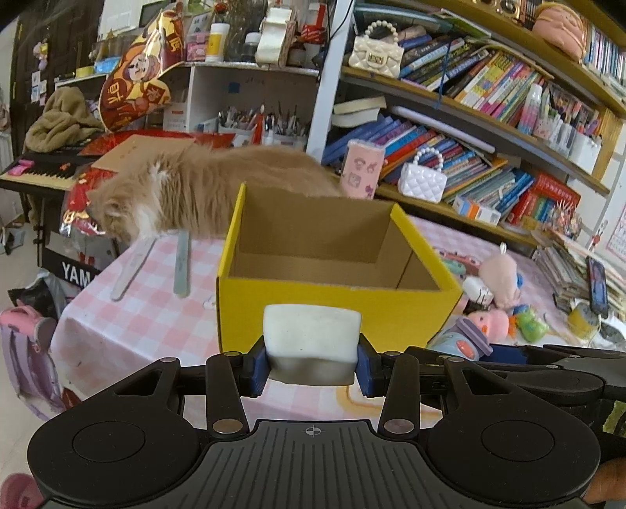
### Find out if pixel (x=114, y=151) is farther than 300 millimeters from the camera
Yes

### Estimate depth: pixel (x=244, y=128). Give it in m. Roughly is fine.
Roughly 0.83 meters

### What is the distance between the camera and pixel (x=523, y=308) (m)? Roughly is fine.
Roughly 0.42 meters

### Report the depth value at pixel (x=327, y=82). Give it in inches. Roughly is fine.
Roughly 23 inches

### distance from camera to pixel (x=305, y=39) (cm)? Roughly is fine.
Roughly 62 centimeters

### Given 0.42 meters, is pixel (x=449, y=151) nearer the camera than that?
No

